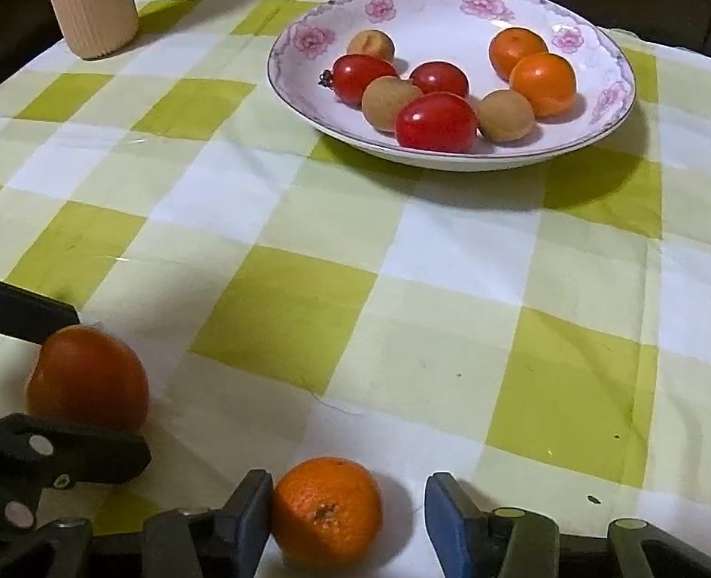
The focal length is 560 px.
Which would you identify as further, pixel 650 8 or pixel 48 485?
pixel 650 8

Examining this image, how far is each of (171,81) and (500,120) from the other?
8.13 inches

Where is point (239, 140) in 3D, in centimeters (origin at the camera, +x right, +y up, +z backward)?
(-6.0, 7.8, -28.2)

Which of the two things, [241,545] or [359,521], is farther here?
[359,521]

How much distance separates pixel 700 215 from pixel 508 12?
171mm

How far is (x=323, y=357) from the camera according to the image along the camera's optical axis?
20.0 cm

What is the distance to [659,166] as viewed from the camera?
0.822ft

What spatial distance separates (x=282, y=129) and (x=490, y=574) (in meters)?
0.243

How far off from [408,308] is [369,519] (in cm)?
9.7

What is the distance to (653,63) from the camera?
1.000 feet

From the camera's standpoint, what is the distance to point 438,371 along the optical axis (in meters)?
0.193

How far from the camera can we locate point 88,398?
0.527 ft

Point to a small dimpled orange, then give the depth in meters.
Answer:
(326, 512), 0.125 meters

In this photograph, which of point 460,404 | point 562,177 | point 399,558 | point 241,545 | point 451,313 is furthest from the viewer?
point 562,177

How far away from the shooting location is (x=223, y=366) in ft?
0.657

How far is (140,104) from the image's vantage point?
313 mm

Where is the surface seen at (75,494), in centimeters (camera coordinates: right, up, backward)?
(-9.9, -7.0, -17.0)

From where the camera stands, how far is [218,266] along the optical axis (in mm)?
230
